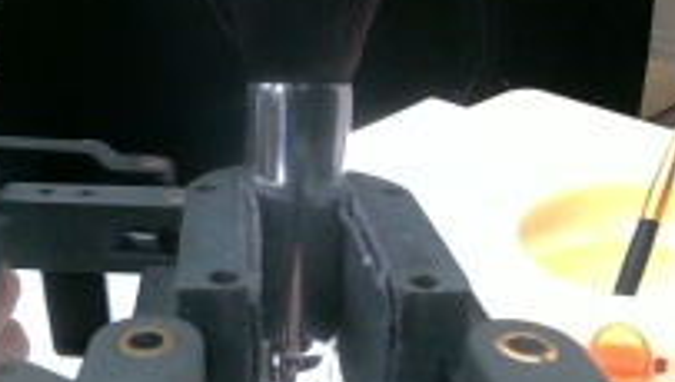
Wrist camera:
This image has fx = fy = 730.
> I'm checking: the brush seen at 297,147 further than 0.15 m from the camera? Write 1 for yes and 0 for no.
0
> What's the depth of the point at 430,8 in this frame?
1.311 m.
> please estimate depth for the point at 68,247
0.173 m.
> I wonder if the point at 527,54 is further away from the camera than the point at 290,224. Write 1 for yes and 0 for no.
1
